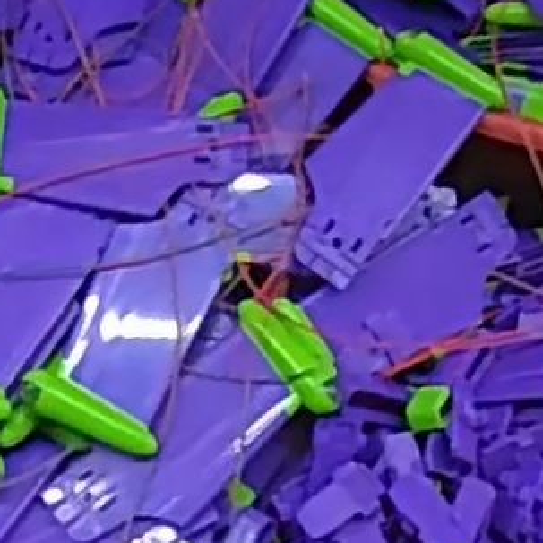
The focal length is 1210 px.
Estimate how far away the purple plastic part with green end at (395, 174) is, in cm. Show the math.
Endpoints: (449, 84), (296, 260)
True size ≈ 7.7 cm
Size in the image = √((449 - 296)² + (260 - 84)²) = 233 px
Depth = focal length · true size / size in the image = 1210 · 7.7 / 233 = 40.0 cm
